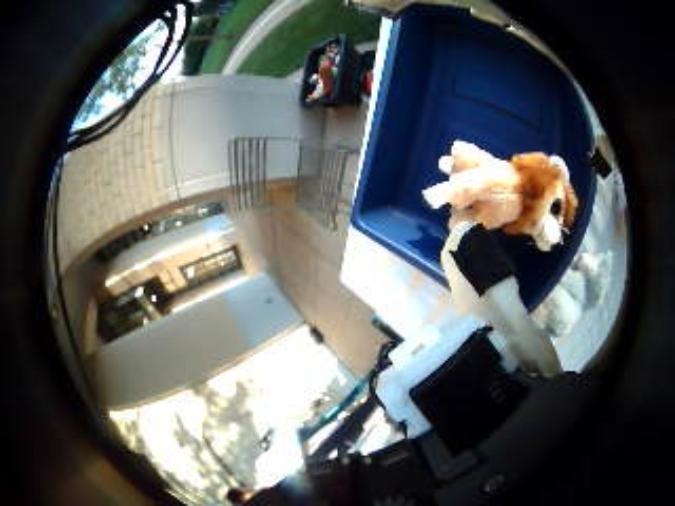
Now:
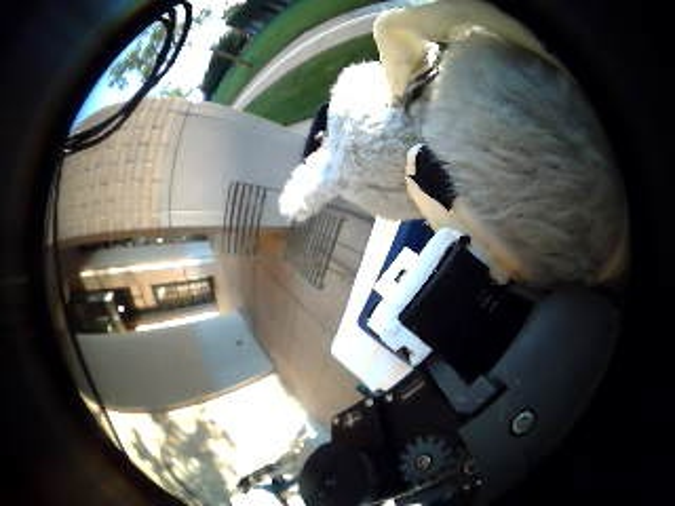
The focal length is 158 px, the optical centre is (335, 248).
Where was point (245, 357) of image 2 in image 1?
[276, 312]
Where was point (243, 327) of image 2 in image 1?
[271, 285]
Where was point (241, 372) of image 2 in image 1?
[273, 327]
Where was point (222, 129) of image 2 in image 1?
[212, 96]
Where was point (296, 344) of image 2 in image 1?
[320, 293]
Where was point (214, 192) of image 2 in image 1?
[216, 155]
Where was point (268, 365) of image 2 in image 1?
[298, 317]
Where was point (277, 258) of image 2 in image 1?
[292, 212]
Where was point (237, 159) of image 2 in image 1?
[232, 118]
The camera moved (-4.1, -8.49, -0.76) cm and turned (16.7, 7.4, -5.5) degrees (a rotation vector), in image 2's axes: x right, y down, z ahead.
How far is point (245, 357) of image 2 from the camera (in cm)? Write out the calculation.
In image 1: (276, 312)
Lens distortion: too large to triangulate
Estimated depth ≈ 256.6 cm
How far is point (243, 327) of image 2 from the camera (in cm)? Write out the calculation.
In image 1: (271, 285)
Lens distortion: too large to triangulate
Estimated depth ≈ 325.4 cm
